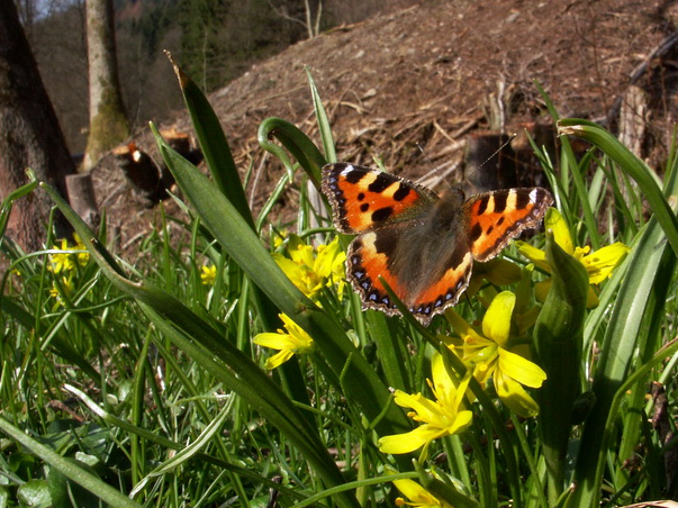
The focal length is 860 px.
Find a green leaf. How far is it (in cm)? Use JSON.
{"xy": [560, 353], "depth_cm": 16.6}
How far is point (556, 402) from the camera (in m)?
0.173
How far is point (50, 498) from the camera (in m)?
0.236
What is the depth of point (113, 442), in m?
0.263
